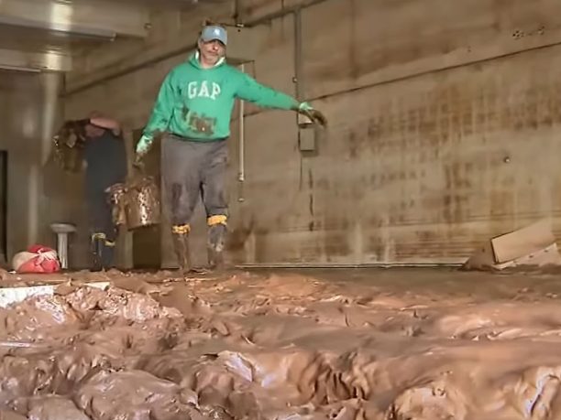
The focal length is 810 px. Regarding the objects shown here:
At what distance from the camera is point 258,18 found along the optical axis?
282 inches

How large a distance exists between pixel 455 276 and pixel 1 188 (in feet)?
25.7

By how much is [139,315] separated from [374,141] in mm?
3609

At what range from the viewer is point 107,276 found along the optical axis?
415 cm

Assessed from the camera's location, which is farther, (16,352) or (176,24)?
(176,24)

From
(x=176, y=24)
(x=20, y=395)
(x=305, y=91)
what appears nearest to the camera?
(x=20, y=395)

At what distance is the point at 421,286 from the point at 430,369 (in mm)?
1782

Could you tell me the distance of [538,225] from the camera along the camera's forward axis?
473 centimetres

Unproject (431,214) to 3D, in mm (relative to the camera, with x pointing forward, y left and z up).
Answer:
(5575, -1033, -31)

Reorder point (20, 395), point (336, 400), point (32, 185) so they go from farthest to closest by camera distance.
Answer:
1. point (32, 185)
2. point (20, 395)
3. point (336, 400)

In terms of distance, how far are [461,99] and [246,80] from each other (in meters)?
1.42

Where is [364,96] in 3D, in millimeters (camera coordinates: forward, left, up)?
(6140, -633, 857)

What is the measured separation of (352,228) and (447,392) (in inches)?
184

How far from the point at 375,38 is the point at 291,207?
1.60 meters

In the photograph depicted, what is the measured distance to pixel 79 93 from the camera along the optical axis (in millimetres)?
10080

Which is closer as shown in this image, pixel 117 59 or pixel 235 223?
pixel 235 223

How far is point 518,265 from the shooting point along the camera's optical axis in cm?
445

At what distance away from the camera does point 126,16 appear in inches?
330

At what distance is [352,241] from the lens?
245 inches

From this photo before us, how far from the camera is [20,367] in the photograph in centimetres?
225

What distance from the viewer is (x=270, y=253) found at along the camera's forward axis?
7.05 metres

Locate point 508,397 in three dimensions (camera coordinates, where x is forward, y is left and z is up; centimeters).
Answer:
(153, -43, -35)

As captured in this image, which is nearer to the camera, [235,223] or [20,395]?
[20,395]
